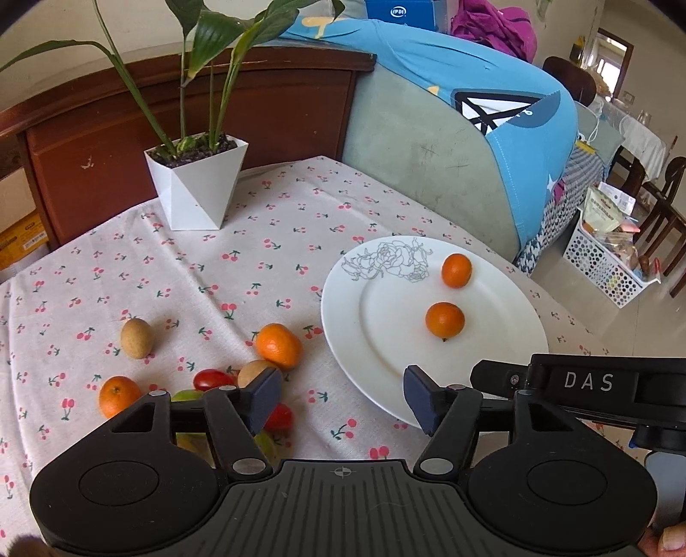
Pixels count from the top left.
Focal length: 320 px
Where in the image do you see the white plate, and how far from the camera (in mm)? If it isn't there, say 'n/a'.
(386, 342), 240 mm
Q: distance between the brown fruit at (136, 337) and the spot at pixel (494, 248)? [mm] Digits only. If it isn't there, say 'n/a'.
414
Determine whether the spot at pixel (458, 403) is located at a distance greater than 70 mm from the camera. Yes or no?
Yes
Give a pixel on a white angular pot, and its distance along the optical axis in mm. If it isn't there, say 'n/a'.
(197, 184), 262 mm
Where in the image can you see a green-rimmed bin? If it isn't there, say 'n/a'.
n/a
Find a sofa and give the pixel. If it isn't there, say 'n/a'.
(428, 163)
